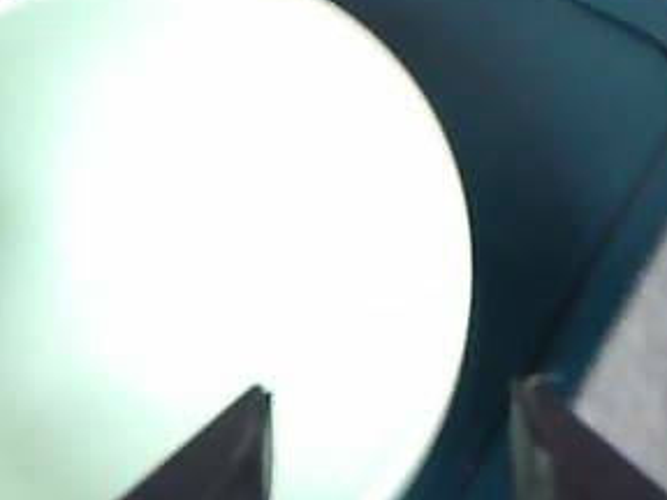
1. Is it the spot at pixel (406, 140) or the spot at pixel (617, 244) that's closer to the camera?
The spot at pixel (406, 140)
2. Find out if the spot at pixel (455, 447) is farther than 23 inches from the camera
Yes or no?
No
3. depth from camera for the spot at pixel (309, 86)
About 8.6 inches
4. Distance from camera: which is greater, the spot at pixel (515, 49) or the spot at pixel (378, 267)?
The spot at pixel (515, 49)
